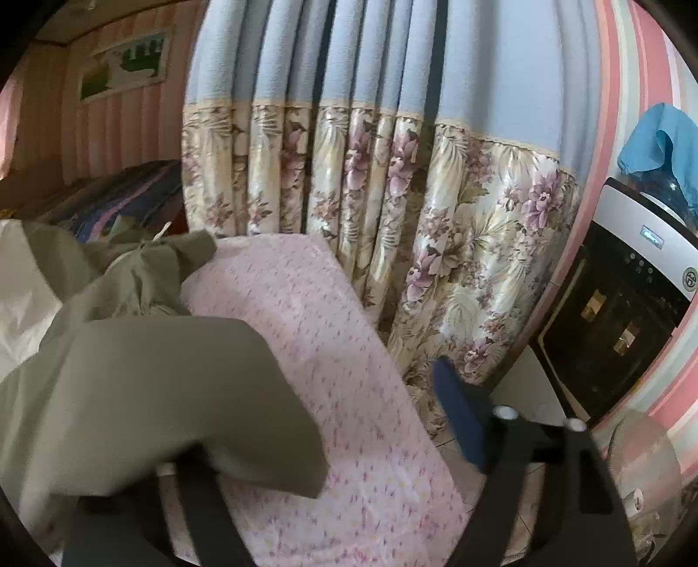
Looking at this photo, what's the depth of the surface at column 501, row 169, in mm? Roughly 432 mm.
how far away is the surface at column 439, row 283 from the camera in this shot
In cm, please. Roughly 58.6 cm.
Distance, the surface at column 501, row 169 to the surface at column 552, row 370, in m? Roughly 0.523 m.
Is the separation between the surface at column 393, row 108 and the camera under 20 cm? No.
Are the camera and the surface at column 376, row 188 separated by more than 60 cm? No.
